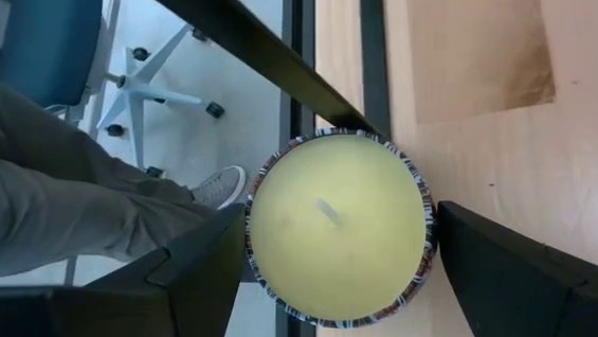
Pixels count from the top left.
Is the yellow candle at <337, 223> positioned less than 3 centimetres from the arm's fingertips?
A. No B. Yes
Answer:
B. Yes
